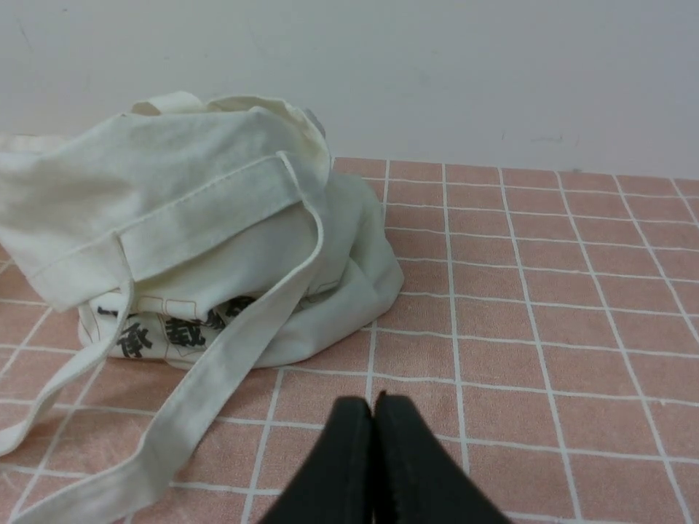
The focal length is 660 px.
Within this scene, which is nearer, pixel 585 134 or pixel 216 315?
pixel 216 315

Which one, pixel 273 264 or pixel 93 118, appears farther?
pixel 93 118

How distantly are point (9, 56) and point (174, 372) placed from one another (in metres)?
0.331

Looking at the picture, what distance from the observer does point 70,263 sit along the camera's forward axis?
1.012 ft

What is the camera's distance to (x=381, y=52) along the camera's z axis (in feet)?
1.639

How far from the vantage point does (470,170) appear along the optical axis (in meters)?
0.546

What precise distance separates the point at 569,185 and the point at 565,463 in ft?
0.938

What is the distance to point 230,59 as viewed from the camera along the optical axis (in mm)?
509

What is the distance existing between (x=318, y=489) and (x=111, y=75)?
0.506 metres

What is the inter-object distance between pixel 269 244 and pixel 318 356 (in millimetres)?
73

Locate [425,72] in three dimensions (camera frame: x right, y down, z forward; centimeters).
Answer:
(5.8, -14.5, 50.7)

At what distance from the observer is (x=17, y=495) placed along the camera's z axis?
27.5cm

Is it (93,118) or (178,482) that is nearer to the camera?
(178,482)

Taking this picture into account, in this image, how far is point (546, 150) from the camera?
0.546 m

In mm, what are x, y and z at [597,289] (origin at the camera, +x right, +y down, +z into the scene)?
(157, 17, 422)

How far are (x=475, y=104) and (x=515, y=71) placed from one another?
38 mm

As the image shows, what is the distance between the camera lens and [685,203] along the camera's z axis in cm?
52.6

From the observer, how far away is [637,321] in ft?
1.307

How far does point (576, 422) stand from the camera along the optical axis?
32.8 cm

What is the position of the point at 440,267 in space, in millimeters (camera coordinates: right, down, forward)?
(59, 4, 430)

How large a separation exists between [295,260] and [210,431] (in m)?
0.092
